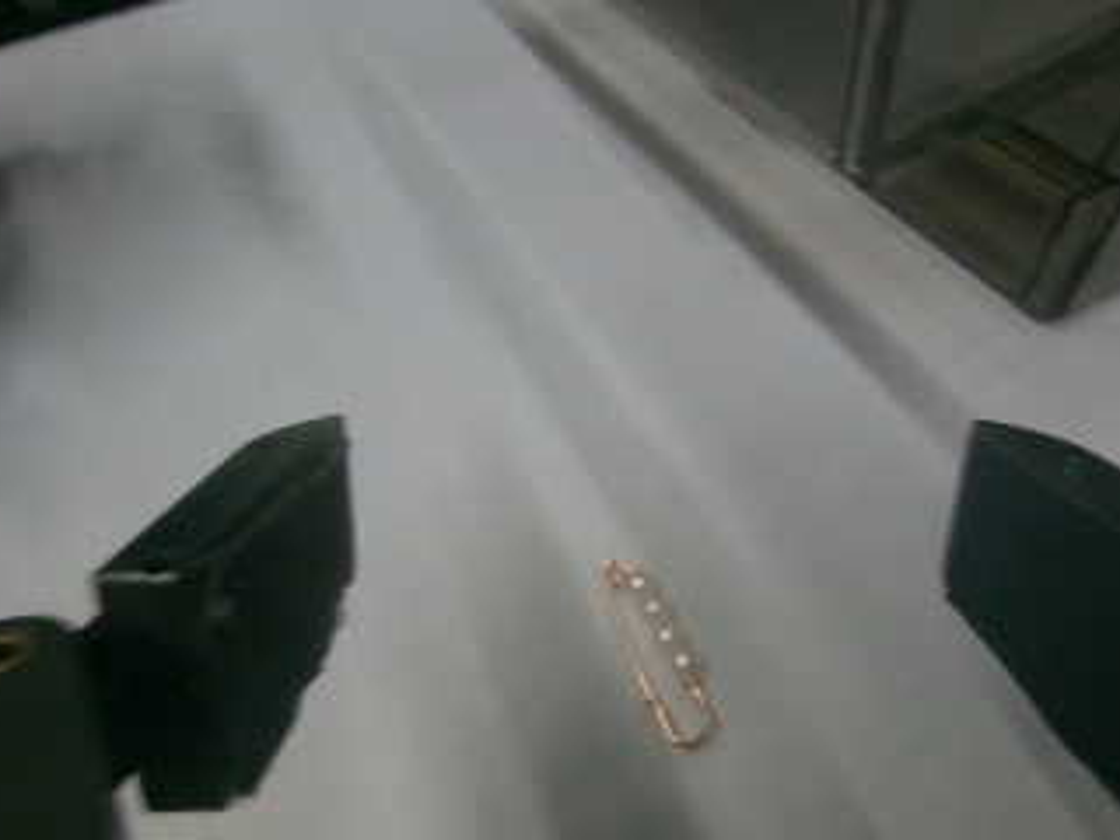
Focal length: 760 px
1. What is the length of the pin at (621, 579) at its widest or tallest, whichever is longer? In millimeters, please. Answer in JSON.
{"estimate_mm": 37}
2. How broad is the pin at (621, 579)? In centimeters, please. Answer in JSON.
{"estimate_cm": 1.1}
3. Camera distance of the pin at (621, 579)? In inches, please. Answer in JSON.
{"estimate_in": 6.0}
